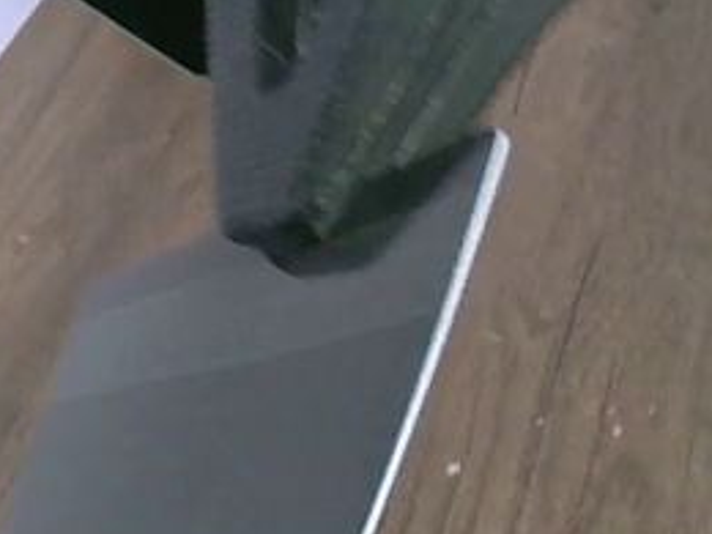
the spot at (633, 72) / the spot at (458, 72) distance (metres):
0.431
the spot at (250, 499) / the spot at (135, 392) distance (metres):
0.036
the spot at (417, 442) / the spot at (617, 436) distance (metres):
0.073
